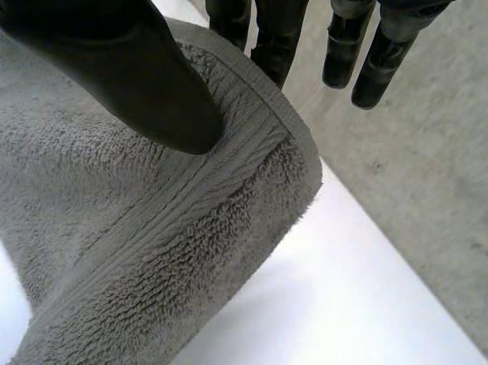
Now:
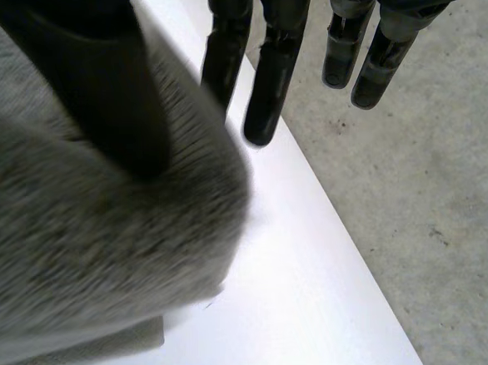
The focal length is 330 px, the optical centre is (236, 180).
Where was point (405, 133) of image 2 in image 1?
[430, 165]
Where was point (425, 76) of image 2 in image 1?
[436, 117]
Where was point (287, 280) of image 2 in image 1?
[336, 295]
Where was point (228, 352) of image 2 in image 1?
[294, 339]
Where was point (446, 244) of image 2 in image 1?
[487, 254]
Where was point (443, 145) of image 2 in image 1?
[465, 171]
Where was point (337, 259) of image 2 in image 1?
[386, 277]
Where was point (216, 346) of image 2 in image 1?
[285, 335]
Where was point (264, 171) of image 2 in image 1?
[312, 218]
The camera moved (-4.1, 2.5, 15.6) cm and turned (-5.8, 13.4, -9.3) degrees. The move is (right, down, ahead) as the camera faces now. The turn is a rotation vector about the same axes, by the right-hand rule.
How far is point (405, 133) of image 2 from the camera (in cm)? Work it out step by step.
In image 1: (430, 165)
Lens distortion: small
With the camera's turn undone = (430, 165) rotated by (5.8, -13.4, 9.3) degrees = (341, 157)
Parallax in x = 341 - 405 = -64 px
Pixels from centre = 341 - 236 = 105 px
Depth = (focal length * move right - pixels from centre * move ahead) / parallax = (330 * (-4.1) - 105 * 15.6) / (-64) = (-1353 - 1638) / (-64) = -2991 / (-64) = 46.7 cm
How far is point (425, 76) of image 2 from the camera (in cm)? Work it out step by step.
In image 1: (436, 117)
Lens distortion: small
With the camera's turn undone = (436, 117) rotated by (5.8, -13.4, 9.3) degrees = (354, 115)
Parallax in x = 354 - 425 = -71 px
Pixels from centre = 354 - 236 = 118 px
Depth = (focal length * move right - pixels from centre * move ahead) / parallax = (330 * (-4.1) - 118 * 15.6) / (-71) = (-1353 - 1840.8) / (-71) = -3193.8 / (-71) = 45.0 cm
